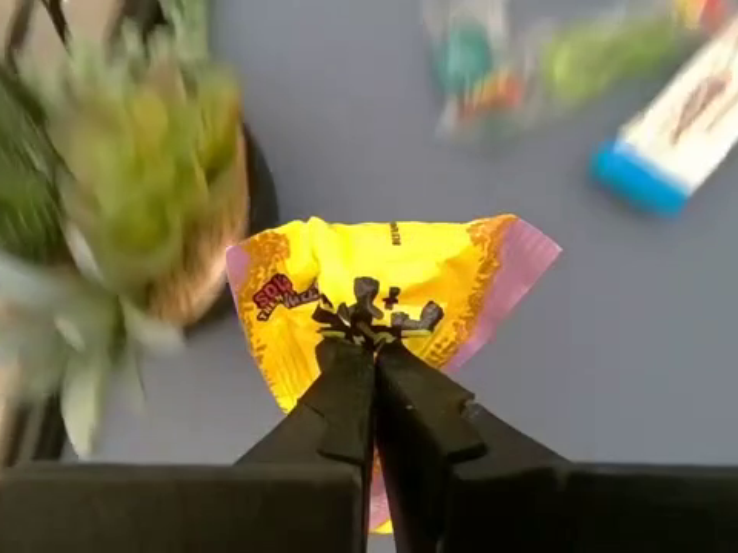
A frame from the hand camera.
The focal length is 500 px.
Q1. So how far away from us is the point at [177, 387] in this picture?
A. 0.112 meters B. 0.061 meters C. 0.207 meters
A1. C.

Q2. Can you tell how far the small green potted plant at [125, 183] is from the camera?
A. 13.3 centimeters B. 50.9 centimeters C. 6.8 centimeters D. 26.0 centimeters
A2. A.

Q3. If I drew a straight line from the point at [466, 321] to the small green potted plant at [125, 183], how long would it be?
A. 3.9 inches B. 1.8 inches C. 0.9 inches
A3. A.

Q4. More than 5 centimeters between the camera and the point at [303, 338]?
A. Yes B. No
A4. A.

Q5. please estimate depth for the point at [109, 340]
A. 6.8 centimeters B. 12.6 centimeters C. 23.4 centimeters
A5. B.

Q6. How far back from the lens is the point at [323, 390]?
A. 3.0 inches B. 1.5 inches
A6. A.

